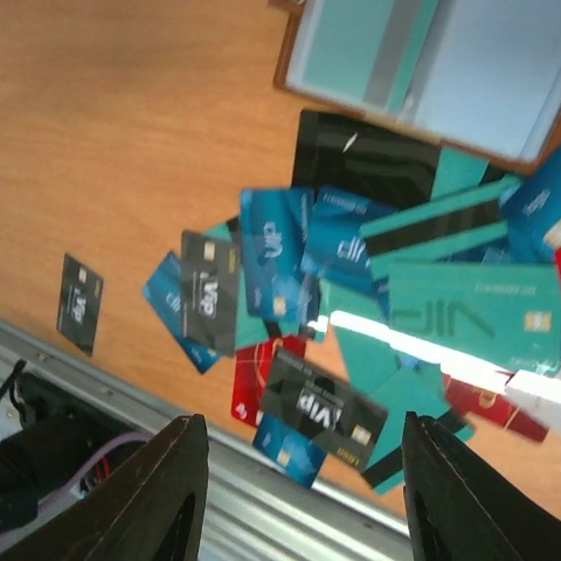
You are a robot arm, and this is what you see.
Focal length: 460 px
Assuming the gripper stays put, which way should the blue card @ 160,291 be moved to align with it? Answer left or right.
right
Toward the teal credit card @ 496,314: must the blue card @ 160,291 shift left or right in the frame?
right
The blue card @ 160,291 is fixed in place; which horizontal direction should the black VIP card @ 313,402 be shifted to reach it?
left
Toward the blue card @ 160,291: does the teal credit card @ 496,314 go closer to the camera or farther from the camera?
farther
In the displayed image, does the blue card @ 160,291 lie down or up relative to the black VIP card @ 313,402?
up
Is advancing the gripper 9 cm enough to take its fingertips past the black VIP card @ 313,402?
no
